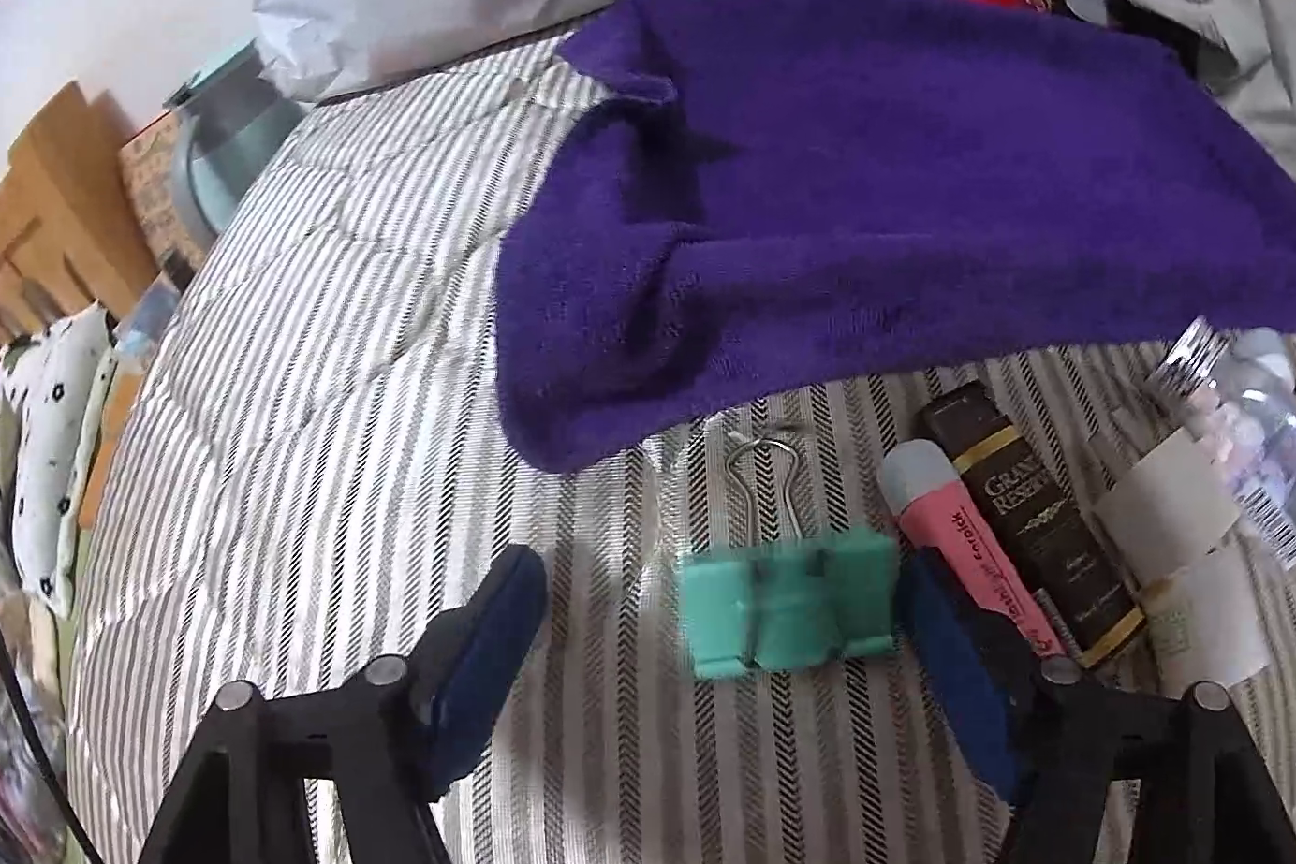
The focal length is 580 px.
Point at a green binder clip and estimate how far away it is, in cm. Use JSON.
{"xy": [790, 607], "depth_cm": 10.7}
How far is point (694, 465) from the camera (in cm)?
13.5
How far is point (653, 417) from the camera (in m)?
0.14
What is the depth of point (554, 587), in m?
0.12
